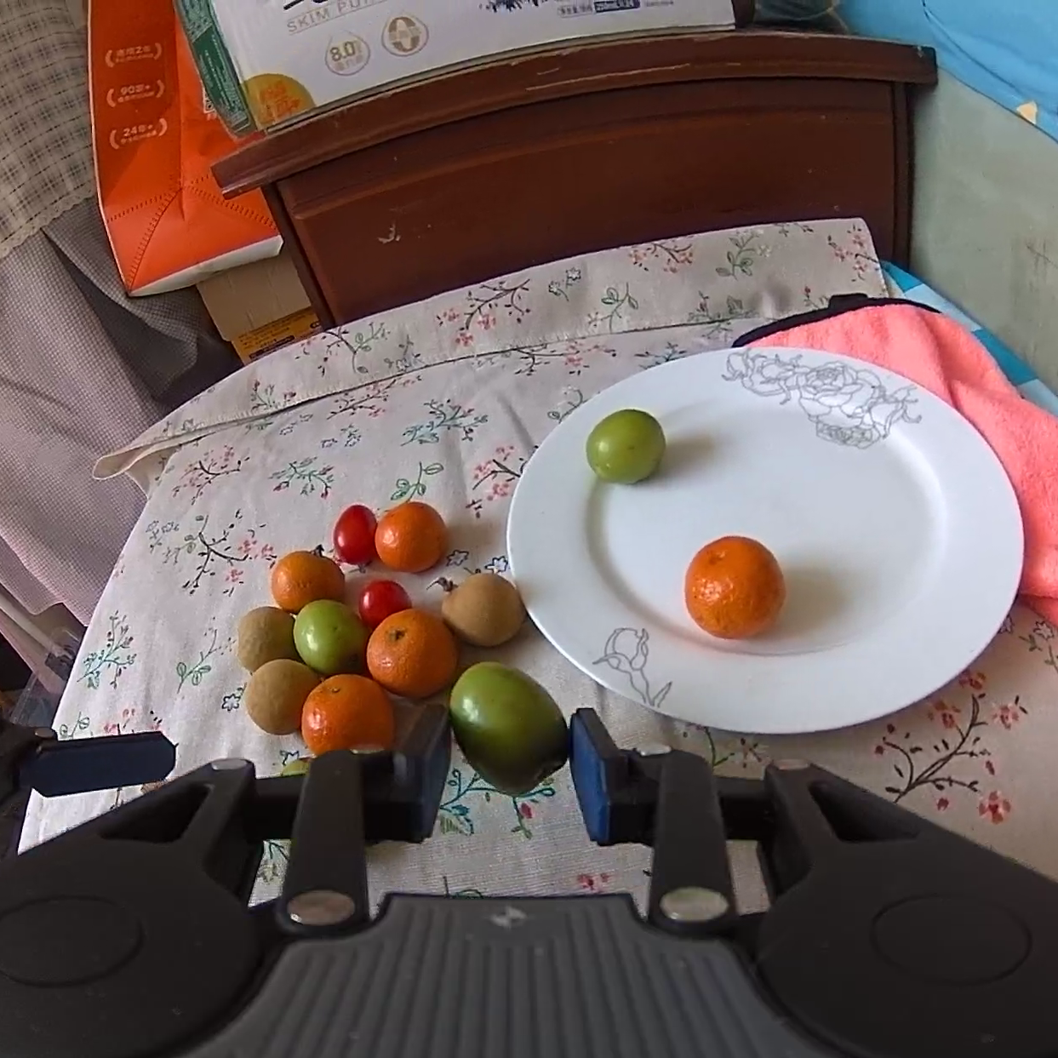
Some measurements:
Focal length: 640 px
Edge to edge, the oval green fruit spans 2.2 centimeters.
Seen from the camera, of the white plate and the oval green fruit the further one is the white plate.
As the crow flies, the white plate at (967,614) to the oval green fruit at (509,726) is 15.3 centimeters.
